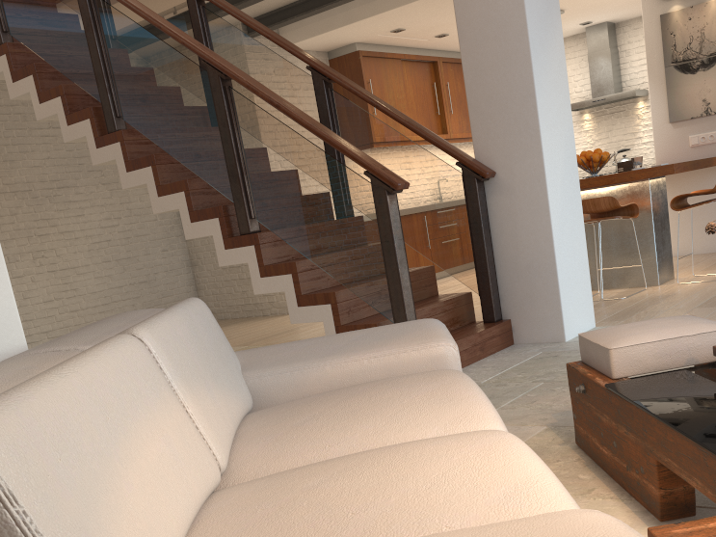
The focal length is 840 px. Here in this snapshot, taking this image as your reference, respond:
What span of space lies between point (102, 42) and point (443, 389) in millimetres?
4187

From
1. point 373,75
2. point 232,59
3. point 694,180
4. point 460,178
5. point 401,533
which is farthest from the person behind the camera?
point 373,75

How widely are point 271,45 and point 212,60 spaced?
4742 mm

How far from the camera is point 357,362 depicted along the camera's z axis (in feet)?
8.78

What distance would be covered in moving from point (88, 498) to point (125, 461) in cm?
20

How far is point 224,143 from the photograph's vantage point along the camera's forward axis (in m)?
5.02

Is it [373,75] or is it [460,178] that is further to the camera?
[373,75]

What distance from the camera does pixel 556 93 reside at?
5.06 meters

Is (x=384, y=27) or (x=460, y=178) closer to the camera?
(x=460, y=178)

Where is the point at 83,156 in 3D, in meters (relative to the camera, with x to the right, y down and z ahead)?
(-2.91, -1.15, 9.38)

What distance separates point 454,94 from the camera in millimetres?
11541

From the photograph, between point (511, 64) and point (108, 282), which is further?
point (108, 282)

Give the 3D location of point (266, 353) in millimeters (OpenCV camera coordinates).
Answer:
(-315, 293, 2900)

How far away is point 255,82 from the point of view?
192 inches

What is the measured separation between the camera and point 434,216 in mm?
5318

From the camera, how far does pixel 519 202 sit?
5.00 metres

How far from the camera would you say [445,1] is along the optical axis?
873 centimetres

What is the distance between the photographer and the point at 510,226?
506cm

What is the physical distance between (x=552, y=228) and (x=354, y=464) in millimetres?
3475

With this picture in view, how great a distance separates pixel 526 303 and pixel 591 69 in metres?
7.25

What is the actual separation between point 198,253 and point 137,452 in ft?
29.2

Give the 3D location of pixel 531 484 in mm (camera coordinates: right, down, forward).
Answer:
(290, 359, 1361)

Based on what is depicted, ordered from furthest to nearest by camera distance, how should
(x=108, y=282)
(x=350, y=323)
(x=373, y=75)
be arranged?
(x=373, y=75) → (x=108, y=282) → (x=350, y=323)
